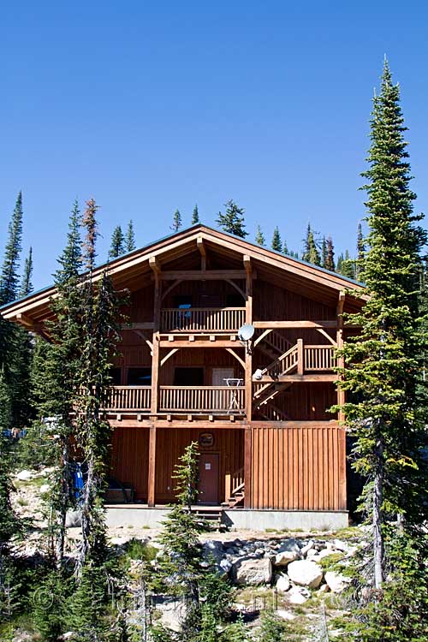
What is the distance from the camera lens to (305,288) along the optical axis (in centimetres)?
2352

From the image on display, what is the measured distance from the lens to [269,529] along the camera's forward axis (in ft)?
68.9

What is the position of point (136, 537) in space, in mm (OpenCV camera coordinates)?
(-2352, 6562, 19281)

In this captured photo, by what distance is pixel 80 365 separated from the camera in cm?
1639

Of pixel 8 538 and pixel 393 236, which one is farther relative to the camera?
pixel 8 538

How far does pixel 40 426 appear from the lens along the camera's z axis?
55.6 ft

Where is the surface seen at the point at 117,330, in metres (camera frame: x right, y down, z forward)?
(-2.55, 0.26, 16.81)

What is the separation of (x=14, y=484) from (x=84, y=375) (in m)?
11.8

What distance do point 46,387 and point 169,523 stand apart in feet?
18.2

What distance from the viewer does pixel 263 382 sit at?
22422 mm

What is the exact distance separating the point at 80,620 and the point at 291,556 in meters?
6.72

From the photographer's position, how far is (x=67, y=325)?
17.0 m

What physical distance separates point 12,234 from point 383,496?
70650mm

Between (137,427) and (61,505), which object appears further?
(137,427)

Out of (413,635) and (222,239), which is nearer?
(413,635)

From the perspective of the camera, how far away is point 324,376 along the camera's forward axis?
22109 mm

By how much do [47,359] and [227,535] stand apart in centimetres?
806

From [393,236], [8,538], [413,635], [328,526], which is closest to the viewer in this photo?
[413,635]

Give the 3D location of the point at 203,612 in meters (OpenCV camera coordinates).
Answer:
(-0.21, 5.64, 12.30)

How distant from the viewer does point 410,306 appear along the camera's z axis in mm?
16672

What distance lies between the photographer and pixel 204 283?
25.3 metres

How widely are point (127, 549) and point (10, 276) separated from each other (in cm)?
5320

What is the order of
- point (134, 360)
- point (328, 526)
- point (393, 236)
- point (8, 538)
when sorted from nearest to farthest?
point (393, 236)
point (8, 538)
point (328, 526)
point (134, 360)
